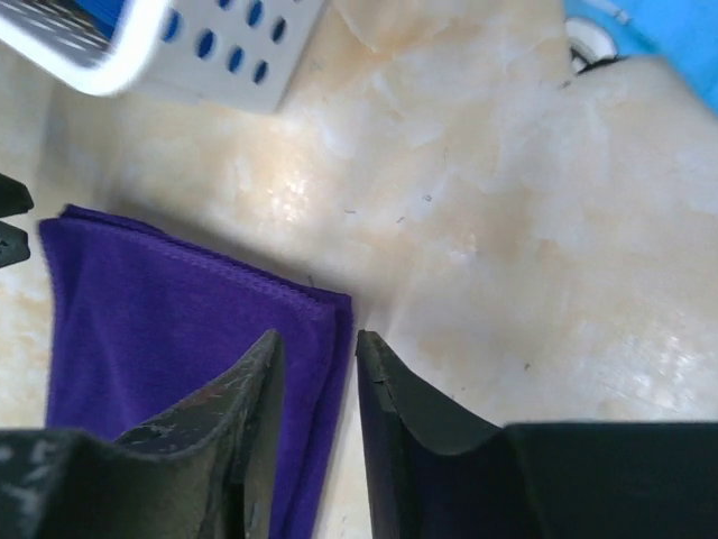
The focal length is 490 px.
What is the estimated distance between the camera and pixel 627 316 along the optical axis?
0.497 ft

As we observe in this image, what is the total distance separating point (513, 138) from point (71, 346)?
0.714 feet

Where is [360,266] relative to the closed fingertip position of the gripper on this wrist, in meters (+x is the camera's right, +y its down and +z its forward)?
(0.012, -0.022, 0.034)

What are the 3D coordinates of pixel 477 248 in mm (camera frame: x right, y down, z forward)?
(40, -7, 166)

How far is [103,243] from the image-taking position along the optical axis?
204 millimetres

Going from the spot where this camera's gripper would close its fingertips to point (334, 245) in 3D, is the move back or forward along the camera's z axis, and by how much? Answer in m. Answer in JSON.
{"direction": "forward", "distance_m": 0.037}

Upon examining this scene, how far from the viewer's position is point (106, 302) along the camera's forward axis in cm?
21.4

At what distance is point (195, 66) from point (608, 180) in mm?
127

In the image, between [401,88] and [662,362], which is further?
[401,88]

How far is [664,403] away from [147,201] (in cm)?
21.4

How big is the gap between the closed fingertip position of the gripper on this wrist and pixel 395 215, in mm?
55

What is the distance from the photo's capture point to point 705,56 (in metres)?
0.13

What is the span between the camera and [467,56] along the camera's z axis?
0.16m

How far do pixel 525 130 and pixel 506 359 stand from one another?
7.5 centimetres

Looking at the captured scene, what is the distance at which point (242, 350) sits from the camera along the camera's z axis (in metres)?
0.19

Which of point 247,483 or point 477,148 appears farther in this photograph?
point 477,148

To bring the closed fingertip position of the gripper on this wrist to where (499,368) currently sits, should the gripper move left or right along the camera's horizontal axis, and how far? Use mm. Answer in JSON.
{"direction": "right", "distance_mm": 59}

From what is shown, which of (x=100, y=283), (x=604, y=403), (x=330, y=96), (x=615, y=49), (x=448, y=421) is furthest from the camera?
(x=100, y=283)

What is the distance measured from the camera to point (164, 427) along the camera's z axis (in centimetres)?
7.5

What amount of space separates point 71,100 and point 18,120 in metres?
0.04

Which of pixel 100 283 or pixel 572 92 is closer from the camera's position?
pixel 572 92

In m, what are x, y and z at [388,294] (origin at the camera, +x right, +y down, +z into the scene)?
(0.011, 0.009, 0.179)

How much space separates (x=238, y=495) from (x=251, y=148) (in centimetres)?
14.5

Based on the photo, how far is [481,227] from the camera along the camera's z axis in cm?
16.5

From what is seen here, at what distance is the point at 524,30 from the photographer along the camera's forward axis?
155mm

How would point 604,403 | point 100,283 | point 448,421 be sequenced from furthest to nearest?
point 100,283 → point 604,403 → point 448,421

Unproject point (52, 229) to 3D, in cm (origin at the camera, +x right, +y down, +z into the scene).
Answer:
(-13.4, -1.7, 20.4)
